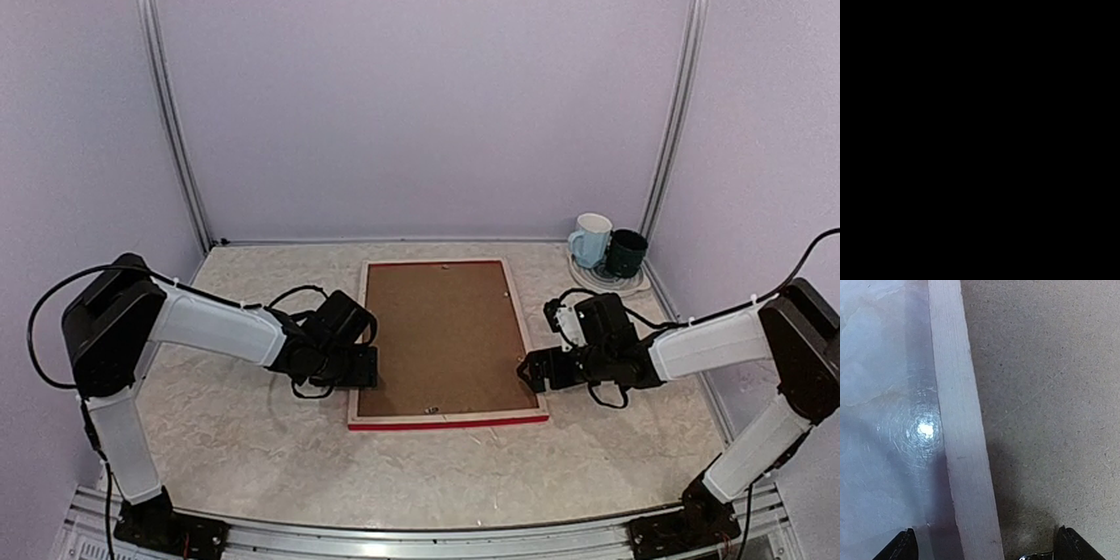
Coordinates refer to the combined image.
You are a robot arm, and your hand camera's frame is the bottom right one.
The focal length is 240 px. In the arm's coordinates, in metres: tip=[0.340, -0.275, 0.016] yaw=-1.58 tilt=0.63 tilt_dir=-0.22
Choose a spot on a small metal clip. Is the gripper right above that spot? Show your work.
Small metal clip: pixel (1036, 559)
Spot straight below the gripper: (985, 543)
Gap right in the picture: about 0.023 m
Gap up in the picture: about -0.011 m
Picture right, in the arm's axes = (cos(yaw), sin(yaw)) = (cos(-1.58), sin(-1.58)) = (-0.009, -1.000)
Picture up, in the arm's axes = (-sin(yaw), cos(yaw)) = (1.000, -0.009)
Move = gap right * picture right + gap up * picture up = 0.023 * (-0.009, -1.000) + (-0.011) * (1.000, -0.009) = (-0.011, -0.023) m
Goal = tip + move = (0.340, -0.275) + (-0.011, -0.023) = (0.329, -0.298) m
Distance to move = sqrt((-0.011)^2 + (-0.023)^2) = 0.025 m
Lined up (within 0.02 m)? 0.025 >= 0.02, so no
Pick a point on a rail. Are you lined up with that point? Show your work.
Rail: pixel (962, 432)
Spot straight below the gripper: (985, 543)
Gap right in the picture: about -0.009 m
Gap up in the picture: about 0.047 m
Picture right, in the arm's axes = (cos(yaw), sin(yaw)) = (cos(-1.58), sin(-1.58)) = (-0.009, -1.000)
Picture up, in the arm's axes = (-sin(yaw), cos(yaw)) = (1.000, -0.009)
Move = gap right * picture right + gap up * picture up = -0.009 * (-0.009, -1.000) + 0.047 * (1.000, -0.009) = (0.047, 0.009) m
Goal = tip + move = (0.340, -0.275) + (0.047, 0.009) = (0.387, -0.266) m
Distance to move = sqrt(0.047^2 + 0.009^2) = 0.048 m
Lined up (within 0.02 m)? 0.048 >= 0.02, so no
